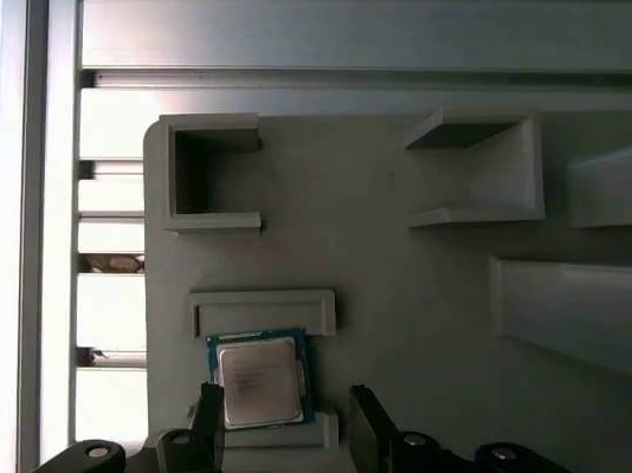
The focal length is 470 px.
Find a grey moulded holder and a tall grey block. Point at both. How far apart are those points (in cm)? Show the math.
Grey moulded holder: pixel (496, 146), depth ~ 17.2 cm
Tall grey block: pixel (599, 181), depth ~ 18.0 cm
Offset in the image plane ~ 4.6 cm
Depth offset = 18.0 - 17.2 = 0.8 cm
Straight-line distance = sqrt(offset in the image plane**2 + depth offset**2) = sqrt(4.6**2 + 0.8**2) = 4.7 cm
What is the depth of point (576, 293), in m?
0.142
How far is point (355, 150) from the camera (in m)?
0.193
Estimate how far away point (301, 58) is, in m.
0.201
